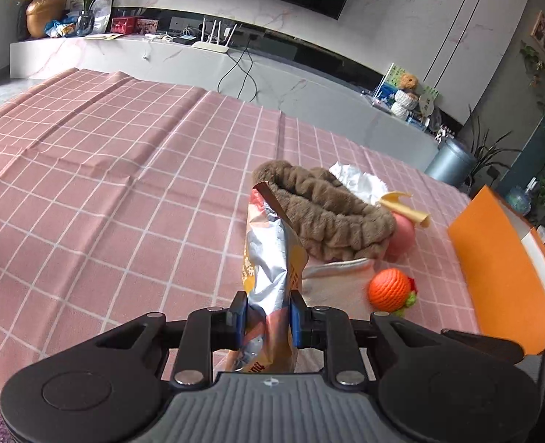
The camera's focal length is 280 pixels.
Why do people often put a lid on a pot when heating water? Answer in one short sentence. A lid keeps the heat in so the water boils faster.
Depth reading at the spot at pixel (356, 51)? Approximately 1430 millimeters
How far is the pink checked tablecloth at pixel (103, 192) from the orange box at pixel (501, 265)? Approximately 542 millimeters
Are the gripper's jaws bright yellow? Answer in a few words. No, they're black.
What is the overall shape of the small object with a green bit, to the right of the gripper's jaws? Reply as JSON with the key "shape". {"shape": "round"}
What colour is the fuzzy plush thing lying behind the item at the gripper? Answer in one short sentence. The fuzzy plush thing is brown.
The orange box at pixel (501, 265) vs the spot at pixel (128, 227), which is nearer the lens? The spot at pixel (128, 227)
